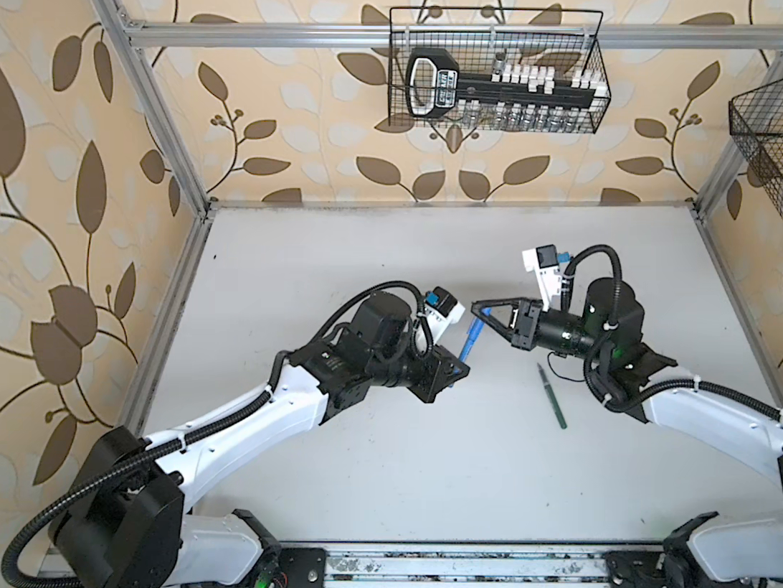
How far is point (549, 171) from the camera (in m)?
1.186
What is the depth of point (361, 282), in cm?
76.2
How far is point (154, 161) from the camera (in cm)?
108.7
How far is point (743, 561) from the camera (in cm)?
57.3
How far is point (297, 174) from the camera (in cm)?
119.2
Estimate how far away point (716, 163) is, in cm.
116.1
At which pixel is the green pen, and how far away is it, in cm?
(554, 406), 91.4 cm
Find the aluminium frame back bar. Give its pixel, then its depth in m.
(555, 34), 0.916 m
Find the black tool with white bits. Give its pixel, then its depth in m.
(530, 81), 0.831 m
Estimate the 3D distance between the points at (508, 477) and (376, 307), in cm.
42.4
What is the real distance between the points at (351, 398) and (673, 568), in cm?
46.0
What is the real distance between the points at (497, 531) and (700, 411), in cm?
39.0
